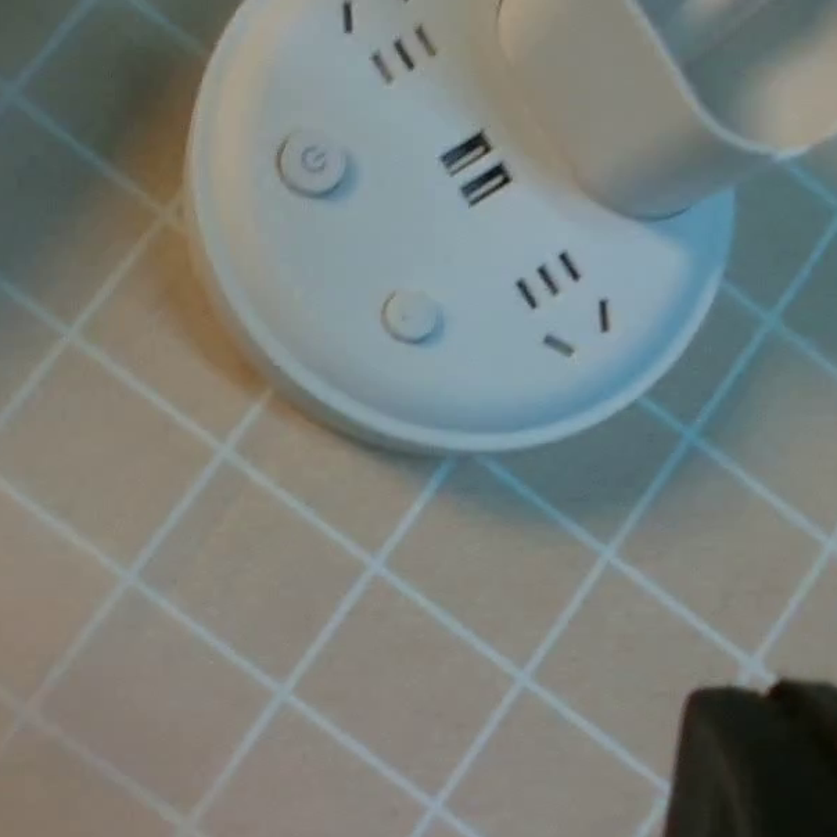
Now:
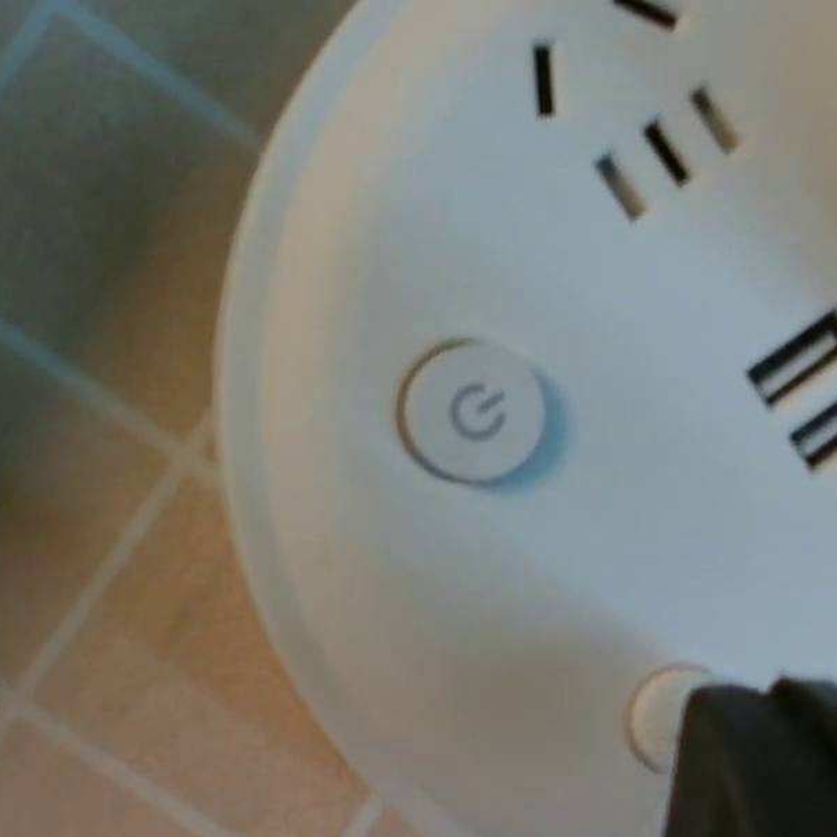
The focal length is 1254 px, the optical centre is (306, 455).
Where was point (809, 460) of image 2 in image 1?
[471, 202]
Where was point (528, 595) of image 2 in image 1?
[336, 251]
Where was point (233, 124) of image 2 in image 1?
[195, 44]
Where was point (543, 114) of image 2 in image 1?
[347, 32]
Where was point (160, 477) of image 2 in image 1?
[151, 222]
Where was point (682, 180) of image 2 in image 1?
[411, 67]
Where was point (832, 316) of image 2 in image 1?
[480, 134]
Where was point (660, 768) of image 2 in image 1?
[396, 337]
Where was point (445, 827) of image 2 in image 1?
[294, 367]
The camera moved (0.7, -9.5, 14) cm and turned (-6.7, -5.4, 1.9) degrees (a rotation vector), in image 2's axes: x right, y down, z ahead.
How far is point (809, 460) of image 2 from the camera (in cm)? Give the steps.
In image 1: (471, 202)
Lens distortion: small
Corrected for the turn = (471, 202) rotated by (6.7, 5.4, -1.9) degrees = (589, 31)
Disparity in y = 31 - 460 = -429 px
Pixels from centre = 31 - 455 = -424 px
Depth = (focal length * move down - pixels from centre * move ahead) / disparity = (1254 * (-9.5) - (-424) * 14) / (-429) = (-11913 - (-5936)) / (-429) = -5977 / (-429) = 13.9 cm
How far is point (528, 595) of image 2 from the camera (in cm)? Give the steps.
In image 1: (336, 251)
Lens distortion: small
Corrected for the turn = (336, 251) rotated by (6.7, 5.4, -1.9) degrees = (448, 92)
Disparity in y = 92 - 595 = -503 px
Pixels from centre = 92 - 455 = -363 px
Depth = (focal length * move down - pixels from centre * move ahead) / disparity = (1254 * (-9.5) - (-363) * 14) / (-503) = (-11913 - (-5082)) / (-503) = -6831 / (-503) = 13.6 cm
